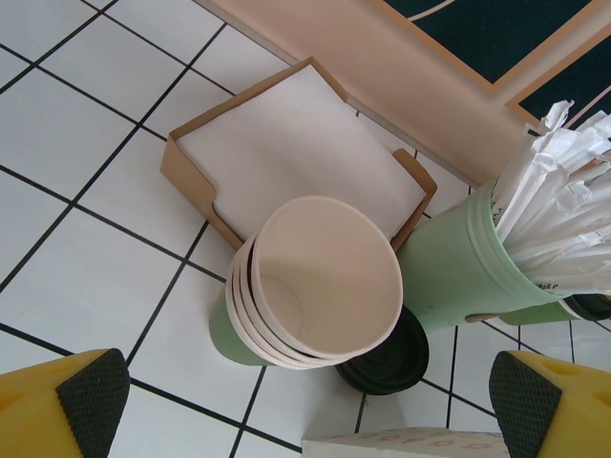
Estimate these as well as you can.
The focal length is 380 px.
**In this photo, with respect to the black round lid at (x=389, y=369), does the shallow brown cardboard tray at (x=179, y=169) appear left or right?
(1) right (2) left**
(2)

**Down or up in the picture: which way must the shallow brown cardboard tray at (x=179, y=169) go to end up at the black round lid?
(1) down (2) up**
(1)

